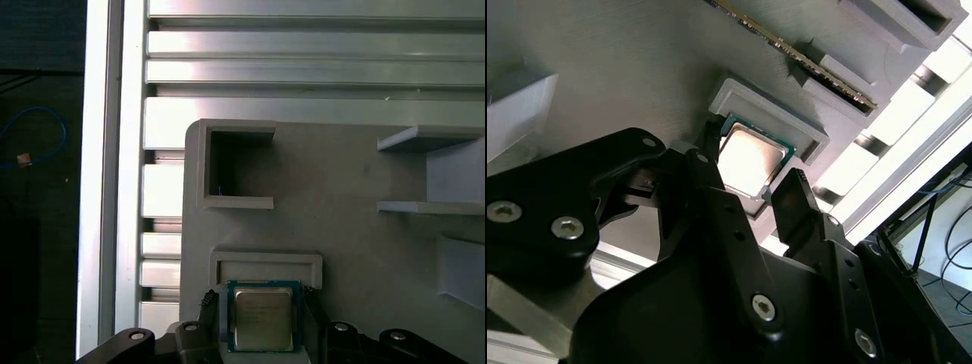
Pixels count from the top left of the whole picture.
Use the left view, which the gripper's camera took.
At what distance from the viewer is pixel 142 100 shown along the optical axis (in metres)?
0.177

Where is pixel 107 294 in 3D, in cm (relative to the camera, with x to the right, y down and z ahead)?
(-7.9, 6.4, 17.4)

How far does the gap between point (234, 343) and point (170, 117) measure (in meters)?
0.126

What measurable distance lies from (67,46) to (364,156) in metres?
1.221

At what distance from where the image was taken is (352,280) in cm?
16.3

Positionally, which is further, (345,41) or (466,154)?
(345,41)

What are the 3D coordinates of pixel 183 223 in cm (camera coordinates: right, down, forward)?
(-3.3, 2.1, 16.6)

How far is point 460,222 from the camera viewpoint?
16.4 cm

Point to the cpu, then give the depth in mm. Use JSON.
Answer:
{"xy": [261, 320], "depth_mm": 143}

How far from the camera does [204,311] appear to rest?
0.128 m

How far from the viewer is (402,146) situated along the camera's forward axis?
15.1cm

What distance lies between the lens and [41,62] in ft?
3.450

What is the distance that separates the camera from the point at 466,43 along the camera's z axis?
17.4 cm

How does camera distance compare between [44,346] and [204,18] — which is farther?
[44,346]

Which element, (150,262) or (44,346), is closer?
(150,262)

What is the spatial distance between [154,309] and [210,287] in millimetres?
42

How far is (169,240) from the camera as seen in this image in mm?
173

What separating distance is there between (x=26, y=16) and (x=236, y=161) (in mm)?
1319
